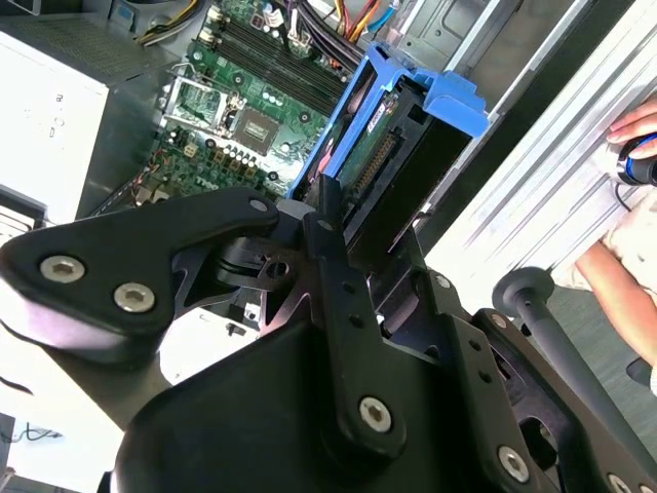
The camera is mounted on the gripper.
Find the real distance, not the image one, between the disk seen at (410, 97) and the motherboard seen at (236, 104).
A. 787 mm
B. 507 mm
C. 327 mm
C
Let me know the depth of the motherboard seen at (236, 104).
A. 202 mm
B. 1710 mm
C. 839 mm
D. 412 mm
D
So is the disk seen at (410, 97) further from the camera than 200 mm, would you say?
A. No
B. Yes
A
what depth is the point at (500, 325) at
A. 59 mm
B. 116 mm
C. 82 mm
B
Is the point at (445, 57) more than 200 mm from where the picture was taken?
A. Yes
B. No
A
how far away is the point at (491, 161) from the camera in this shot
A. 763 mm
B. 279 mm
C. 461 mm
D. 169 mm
B
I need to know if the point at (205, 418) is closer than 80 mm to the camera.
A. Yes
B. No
A
